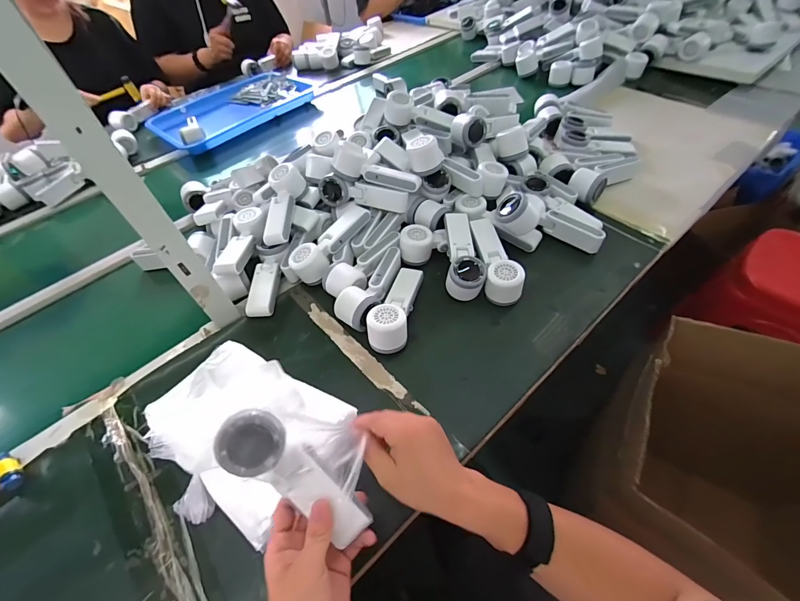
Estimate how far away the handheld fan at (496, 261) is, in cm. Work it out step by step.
Opposite edges: (487, 218), (506, 306)
True size: about 15.2 cm
Size in the image = sqrt((506 - 487)^2 + (306 - 218)^2) = 90 px
Focal length: about 370 px
Depth = focal length * true size / size in the image = 370 * 15.2 / 90 = 62.5 cm
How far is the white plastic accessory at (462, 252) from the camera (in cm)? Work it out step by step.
Opposite edges: (464, 213), (464, 302)
True size: about 15.1 cm
Size in the image = 302 - 213 = 89 px
Depth = focal length * true size / size in the image = 370 * 15.1 / 89 = 62.8 cm
